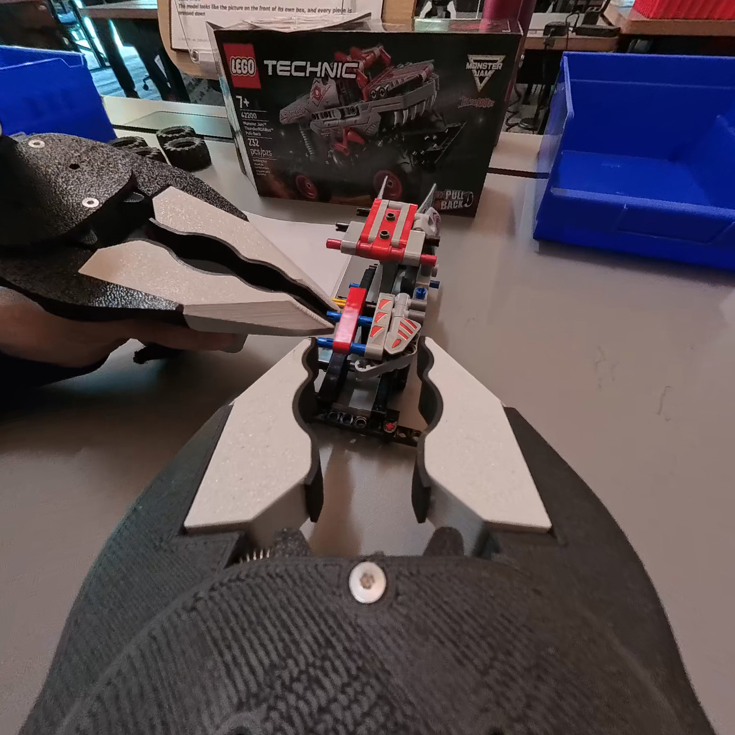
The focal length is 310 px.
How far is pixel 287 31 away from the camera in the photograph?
26.2 centimetres

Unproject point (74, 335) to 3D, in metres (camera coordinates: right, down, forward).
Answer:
(-0.148, -0.016, 0.156)

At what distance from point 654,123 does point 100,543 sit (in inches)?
27.62

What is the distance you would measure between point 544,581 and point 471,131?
13.81 inches

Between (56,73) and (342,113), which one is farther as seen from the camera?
(56,73)

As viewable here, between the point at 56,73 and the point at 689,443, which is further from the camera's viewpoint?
the point at 56,73

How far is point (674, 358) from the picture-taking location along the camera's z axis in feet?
0.721

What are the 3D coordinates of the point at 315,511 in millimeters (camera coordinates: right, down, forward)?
(-13, 37, 78)

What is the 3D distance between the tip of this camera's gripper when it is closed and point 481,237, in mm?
237

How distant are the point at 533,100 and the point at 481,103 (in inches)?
138.57

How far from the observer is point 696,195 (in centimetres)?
36.3

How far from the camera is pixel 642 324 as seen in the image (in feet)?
0.790

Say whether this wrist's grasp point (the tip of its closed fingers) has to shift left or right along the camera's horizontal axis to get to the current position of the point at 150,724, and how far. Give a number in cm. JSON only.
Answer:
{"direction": "left", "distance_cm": 2.6}

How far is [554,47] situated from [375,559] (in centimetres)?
172.0

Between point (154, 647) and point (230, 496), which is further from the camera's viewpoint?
point (230, 496)

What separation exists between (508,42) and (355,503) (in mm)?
353

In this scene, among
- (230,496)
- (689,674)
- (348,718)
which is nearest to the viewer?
(348,718)

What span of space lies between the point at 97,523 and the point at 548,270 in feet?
1.222

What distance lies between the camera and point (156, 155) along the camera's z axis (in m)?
0.408

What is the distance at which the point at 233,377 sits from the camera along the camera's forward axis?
0.707 feet

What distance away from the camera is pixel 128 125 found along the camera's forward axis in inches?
22.08

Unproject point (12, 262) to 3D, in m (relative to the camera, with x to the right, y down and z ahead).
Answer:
(-0.134, -0.040, 0.116)

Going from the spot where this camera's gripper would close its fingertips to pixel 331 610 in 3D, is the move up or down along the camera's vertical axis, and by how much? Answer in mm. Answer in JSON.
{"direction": "down", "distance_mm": 51}

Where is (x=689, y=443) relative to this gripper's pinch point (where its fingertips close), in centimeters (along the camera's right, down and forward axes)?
(18.9, 5.9, 2.8)

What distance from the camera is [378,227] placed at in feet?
0.525

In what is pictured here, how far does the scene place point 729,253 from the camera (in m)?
0.262

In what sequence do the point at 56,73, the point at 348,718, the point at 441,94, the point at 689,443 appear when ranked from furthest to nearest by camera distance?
the point at 56,73 → the point at 441,94 → the point at 689,443 → the point at 348,718
